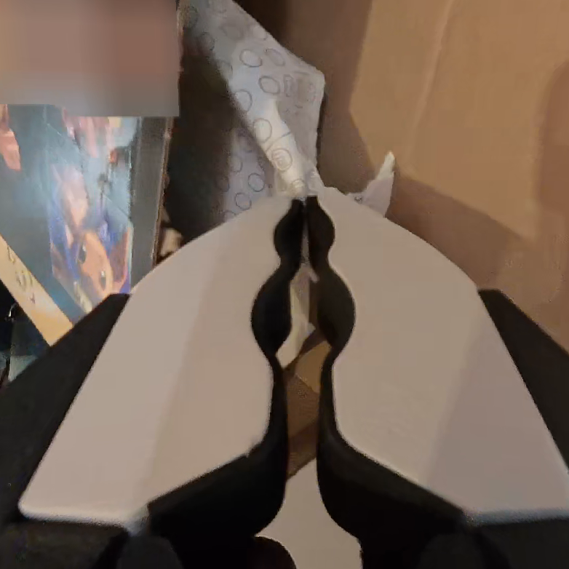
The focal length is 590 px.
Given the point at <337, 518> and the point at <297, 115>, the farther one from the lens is the point at <297, 115>.
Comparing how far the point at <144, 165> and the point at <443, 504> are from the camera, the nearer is the point at <443, 504>.
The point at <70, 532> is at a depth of 2.6 in.
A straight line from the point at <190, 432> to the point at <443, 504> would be 1.2 in long.
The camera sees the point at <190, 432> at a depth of 2.9 in.
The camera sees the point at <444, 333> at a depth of 3.4 in.
